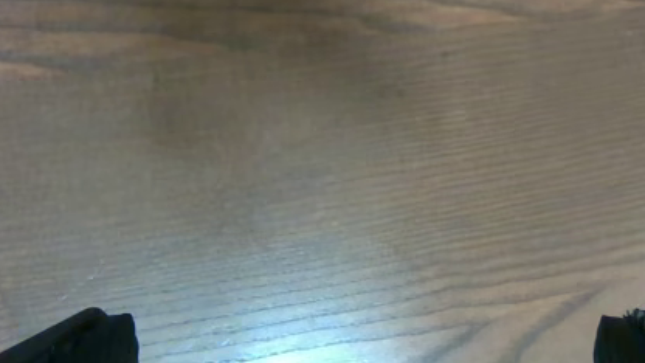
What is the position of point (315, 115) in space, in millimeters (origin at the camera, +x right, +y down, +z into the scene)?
(-3, -38, 287)

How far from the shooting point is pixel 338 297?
0.940ft

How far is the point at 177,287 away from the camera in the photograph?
274 millimetres

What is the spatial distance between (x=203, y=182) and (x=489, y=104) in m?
0.176

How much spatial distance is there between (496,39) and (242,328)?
0.229 meters

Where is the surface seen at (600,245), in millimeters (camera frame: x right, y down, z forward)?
(182, 42, 314)

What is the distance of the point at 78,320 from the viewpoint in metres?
0.088

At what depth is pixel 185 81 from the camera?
277 mm

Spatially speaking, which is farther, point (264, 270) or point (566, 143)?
point (566, 143)

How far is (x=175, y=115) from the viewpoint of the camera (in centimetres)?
27.5

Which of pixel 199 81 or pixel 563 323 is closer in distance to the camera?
pixel 199 81

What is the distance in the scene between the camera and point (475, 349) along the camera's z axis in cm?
29.8

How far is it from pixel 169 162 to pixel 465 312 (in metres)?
0.190

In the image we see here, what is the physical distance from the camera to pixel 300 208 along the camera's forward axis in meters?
0.285

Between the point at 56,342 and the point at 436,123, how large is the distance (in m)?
0.250

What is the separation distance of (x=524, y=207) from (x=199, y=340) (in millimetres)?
205

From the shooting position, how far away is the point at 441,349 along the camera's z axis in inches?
11.61

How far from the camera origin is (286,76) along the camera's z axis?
0.936ft

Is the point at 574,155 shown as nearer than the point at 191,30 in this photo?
No

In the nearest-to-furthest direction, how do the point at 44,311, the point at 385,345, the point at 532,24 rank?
the point at 44,311, the point at 385,345, the point at 532,24

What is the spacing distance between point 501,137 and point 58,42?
25.3 cm

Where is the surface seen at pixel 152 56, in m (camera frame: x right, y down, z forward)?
(-0.090, -0.067, 0.274)

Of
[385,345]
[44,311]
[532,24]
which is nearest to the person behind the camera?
[44,311]
